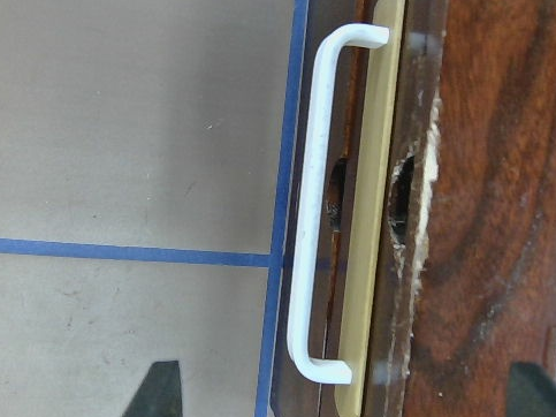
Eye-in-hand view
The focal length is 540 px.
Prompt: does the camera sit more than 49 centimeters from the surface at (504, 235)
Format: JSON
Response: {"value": false}

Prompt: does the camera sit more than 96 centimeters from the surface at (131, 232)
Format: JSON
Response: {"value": false}

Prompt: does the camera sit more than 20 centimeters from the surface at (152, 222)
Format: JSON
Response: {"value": true}

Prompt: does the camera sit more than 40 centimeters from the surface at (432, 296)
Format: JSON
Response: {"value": false}

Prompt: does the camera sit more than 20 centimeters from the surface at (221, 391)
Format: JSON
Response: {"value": true}

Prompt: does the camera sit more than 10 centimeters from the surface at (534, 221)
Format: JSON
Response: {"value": true}

